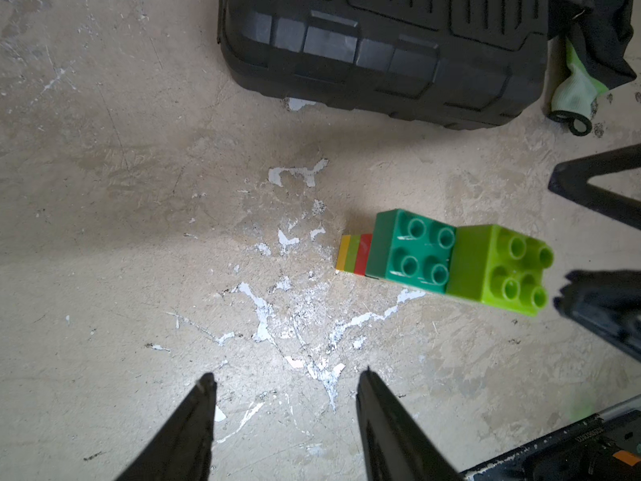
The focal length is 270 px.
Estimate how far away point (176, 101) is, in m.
0.230
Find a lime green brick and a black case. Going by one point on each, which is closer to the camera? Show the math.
Lime green brick: pixel (500, 261), depth ≈ 11.1 cm
Black case: pixel (444, 62), depth ≈ 20.4 cm
Depths: 11.1 < 20.4
Closer to the camera: lime green brick
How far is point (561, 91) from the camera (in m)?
0.318
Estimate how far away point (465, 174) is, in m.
0.299
